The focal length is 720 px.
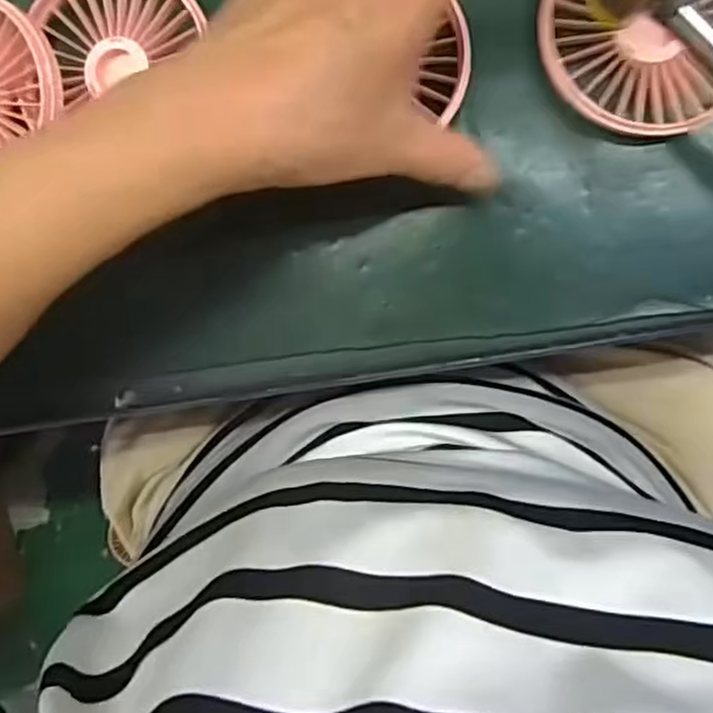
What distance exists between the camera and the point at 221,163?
21.3 centimetres

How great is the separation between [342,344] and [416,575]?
0.371 ft

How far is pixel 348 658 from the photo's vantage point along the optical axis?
0.205 m

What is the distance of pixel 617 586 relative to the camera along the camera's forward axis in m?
0.235

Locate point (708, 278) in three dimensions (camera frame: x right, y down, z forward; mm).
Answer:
(149, -34, 304)

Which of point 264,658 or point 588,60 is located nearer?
point 264,658

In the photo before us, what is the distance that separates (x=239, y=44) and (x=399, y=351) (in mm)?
146

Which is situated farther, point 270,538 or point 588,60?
point 588,60

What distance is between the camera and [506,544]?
0.243 meters

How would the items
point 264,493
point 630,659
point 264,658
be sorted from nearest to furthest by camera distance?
point 264,658 → point 630,659 → point 264,493

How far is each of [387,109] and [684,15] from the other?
11.6cm

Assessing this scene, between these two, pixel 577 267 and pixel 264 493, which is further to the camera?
pixel 577 267

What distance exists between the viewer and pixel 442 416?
353mm

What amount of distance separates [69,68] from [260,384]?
158mm

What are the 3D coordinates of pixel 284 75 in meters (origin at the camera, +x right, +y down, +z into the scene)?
(-0.022, -0.085, 0.209)

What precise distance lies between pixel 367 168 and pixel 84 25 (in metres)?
0.153

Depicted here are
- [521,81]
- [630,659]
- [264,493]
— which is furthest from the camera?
[521,81]

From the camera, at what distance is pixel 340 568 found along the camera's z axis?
22.9 centimetres

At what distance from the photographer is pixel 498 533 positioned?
24.6cm

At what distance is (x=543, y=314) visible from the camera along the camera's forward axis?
307 millimetres

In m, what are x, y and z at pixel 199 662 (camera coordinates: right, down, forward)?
(-0.041, 0.078, 0.199)

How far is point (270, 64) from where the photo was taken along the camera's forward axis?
20.8 cm

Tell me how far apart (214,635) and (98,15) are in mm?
249
